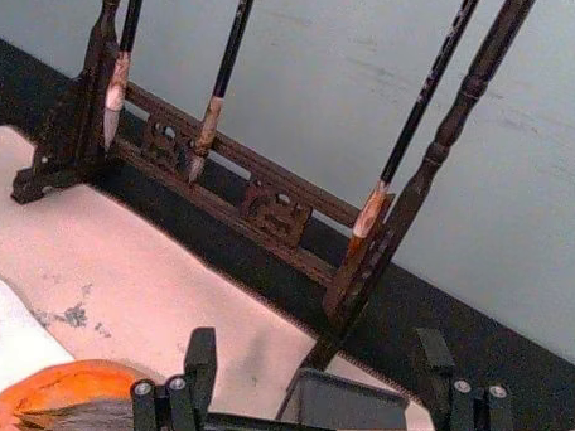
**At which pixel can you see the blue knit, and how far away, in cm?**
No blue knit in view, so I can't say.

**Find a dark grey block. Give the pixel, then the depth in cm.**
347,401, 25.7 cm

